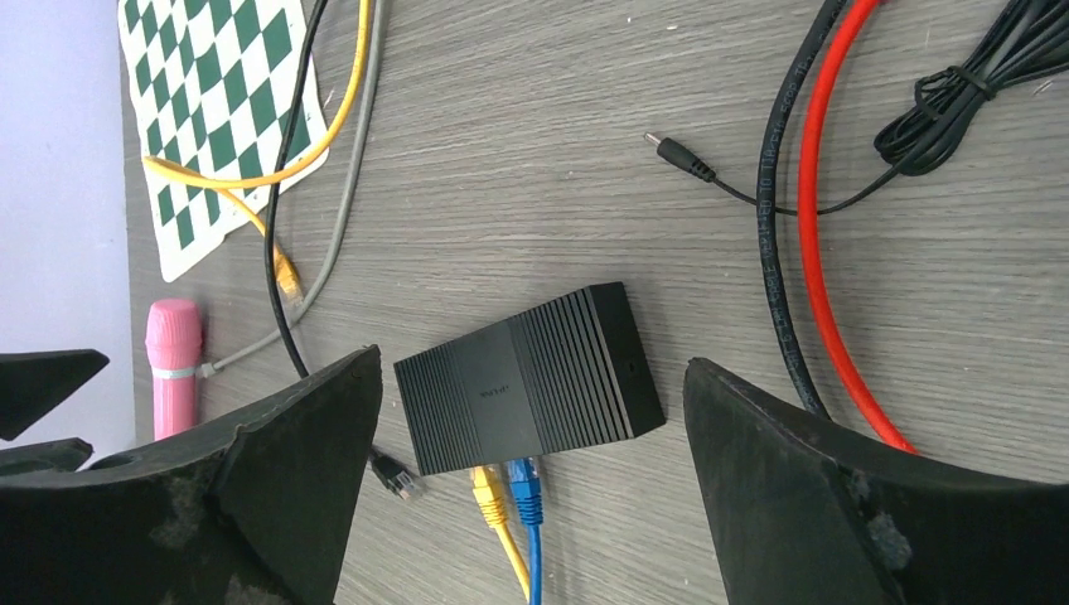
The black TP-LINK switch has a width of 6.4 cm.
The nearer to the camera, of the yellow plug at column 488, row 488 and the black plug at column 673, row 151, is the black plug.
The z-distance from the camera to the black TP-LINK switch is 24.9 cm.
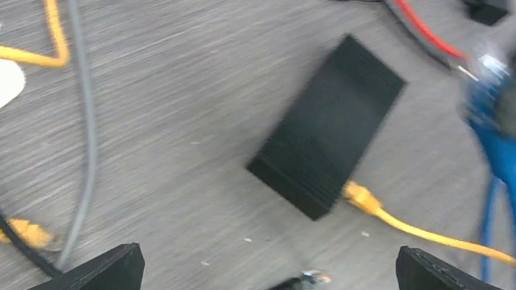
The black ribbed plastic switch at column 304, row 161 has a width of 6.5 cm.
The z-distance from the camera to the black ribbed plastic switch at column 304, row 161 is 31.0 cm.
